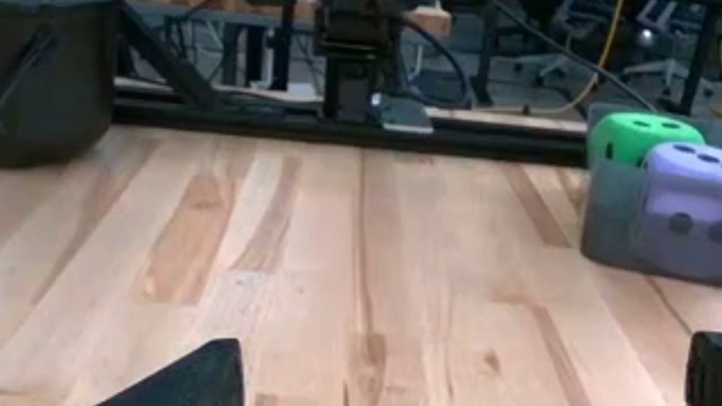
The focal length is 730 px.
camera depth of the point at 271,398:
37.1 centimeters.
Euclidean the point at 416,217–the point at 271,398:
26.2 centimeters.
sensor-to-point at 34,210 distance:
54.0 centimeters.
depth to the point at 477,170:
72.7 centimeters.
